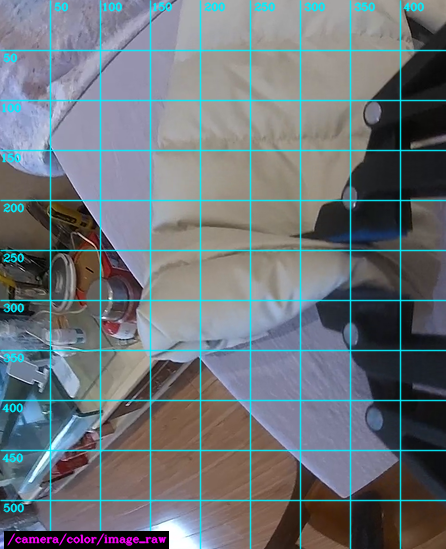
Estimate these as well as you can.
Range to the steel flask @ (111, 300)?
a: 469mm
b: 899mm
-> a
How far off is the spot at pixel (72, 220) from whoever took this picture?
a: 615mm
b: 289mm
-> a
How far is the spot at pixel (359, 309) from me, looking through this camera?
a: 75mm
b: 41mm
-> a
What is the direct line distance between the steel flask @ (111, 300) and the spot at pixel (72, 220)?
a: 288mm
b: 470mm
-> a
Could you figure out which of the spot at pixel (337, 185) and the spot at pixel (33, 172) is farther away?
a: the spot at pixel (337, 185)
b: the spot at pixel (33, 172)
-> b
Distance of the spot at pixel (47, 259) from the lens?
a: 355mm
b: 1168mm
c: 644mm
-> c
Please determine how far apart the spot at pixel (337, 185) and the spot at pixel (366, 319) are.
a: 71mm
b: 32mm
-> a
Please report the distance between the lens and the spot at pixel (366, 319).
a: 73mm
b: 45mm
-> a
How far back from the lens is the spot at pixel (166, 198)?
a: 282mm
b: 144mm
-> b
